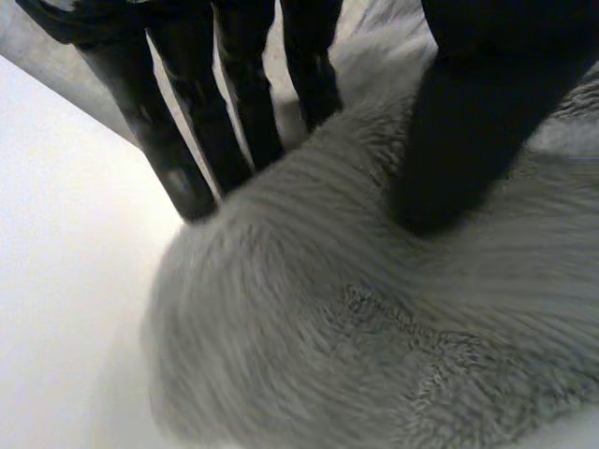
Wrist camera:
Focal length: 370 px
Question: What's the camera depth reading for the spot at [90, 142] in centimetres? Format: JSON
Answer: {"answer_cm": 39.6}

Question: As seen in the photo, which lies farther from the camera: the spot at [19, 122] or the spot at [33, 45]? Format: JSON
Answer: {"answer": "spot at [33, 45]"}

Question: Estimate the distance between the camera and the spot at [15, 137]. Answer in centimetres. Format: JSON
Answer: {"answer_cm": 31.6}

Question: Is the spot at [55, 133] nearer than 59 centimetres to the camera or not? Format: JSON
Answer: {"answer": true}

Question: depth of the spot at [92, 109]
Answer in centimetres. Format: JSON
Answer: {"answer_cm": 45.6}

